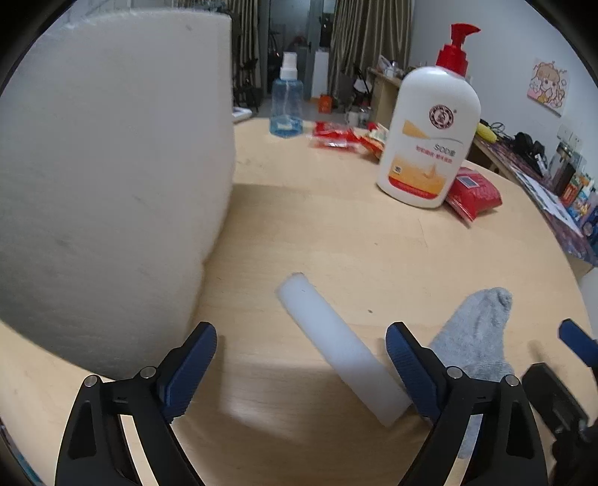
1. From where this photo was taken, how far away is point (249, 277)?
15.6 cm
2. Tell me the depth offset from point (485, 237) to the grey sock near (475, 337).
-8.2 cm
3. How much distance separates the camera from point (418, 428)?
9.6 cm
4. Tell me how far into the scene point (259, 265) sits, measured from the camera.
16.2 cm
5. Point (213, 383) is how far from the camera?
11.1 cm
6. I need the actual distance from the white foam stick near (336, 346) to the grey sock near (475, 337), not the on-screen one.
10.4 cm
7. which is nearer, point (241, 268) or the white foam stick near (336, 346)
the white foam stick near (336, 346)
